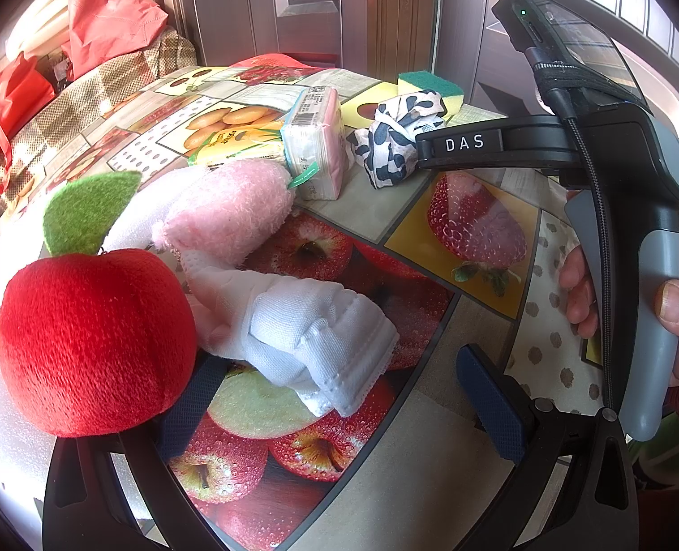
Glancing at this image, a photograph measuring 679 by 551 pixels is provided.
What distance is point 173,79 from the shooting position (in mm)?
371

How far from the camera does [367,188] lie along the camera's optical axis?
0.555 feet

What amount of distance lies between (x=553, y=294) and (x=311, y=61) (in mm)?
745

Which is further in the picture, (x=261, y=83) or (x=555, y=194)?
(x=261, y=83)

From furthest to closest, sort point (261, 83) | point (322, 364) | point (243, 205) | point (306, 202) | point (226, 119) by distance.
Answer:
point (261, 83), point (226, 119), point (306, 202), point (243, 205), point (322, 364)

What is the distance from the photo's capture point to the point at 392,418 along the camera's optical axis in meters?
0.099

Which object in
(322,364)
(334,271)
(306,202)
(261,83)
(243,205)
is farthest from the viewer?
(261,83)

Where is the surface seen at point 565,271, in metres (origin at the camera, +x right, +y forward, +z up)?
(0.114, 0.105, 0.002)

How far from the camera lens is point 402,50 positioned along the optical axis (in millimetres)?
321

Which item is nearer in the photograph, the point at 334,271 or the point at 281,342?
the point at 281,342

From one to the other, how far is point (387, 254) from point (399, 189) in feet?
0.175

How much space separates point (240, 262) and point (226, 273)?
1.17 inches

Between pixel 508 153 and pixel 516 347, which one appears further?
pixel 516 347

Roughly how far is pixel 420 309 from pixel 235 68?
50.6cm

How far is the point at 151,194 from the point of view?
0.150 meters

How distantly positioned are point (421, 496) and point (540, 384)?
7.5 centimetres

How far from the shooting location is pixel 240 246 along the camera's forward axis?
11.2 centimetres

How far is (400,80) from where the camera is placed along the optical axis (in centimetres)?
21.9

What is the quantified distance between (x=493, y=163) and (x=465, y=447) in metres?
0.121

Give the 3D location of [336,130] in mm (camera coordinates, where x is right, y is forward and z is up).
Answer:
(-2, 145, 84)

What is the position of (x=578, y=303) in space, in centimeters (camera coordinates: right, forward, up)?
(12.2, 10.1, -1.5)

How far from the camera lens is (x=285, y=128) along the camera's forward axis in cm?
12.3

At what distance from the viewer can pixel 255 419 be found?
9.8 centimetres
